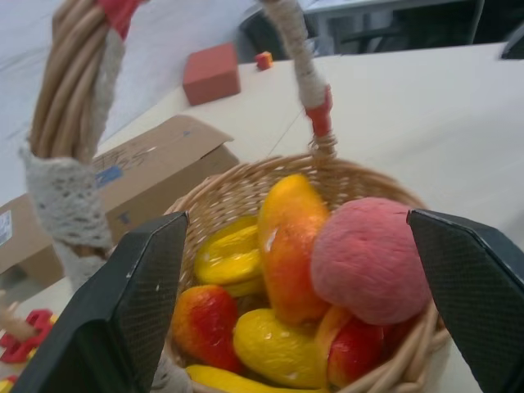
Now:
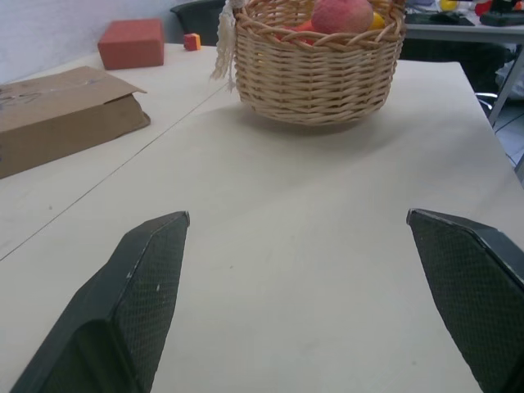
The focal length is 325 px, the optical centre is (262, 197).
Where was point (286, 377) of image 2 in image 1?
out of view
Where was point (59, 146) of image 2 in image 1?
[169, 202]
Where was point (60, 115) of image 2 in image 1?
[167, 177]
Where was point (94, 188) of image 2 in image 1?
hidden
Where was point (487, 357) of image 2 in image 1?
on the gripper
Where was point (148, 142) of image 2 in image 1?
hidden
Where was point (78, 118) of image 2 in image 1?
[181, 175]
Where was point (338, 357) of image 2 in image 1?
out of view
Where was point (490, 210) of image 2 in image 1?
out of view
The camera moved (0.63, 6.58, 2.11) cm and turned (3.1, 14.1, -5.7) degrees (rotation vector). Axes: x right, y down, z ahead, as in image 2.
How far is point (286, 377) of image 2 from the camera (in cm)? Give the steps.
Same point in image 1: out of view, so can't triangulate
Depth ~ 16.3 cm
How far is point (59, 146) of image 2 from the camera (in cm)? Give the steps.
Same point in image 1: (169, 202)
Lens distortion: small
Without the rotation = (169, 202) rotated by (-3.1, -14.1, 5.7) degrees = (73, 207)
Parallax in y = 207 - 146 = 61 px
Pixels from centre = 207 - 197 = 10 px
Depth = (focal length * move down - pixels from centre * move ahead) / parallax = (325 * 6.58 - 10 * 2.11) / 61 = (2138.5 - 21.1) / 61 = 2117.4 / 61 = 34.7 cm
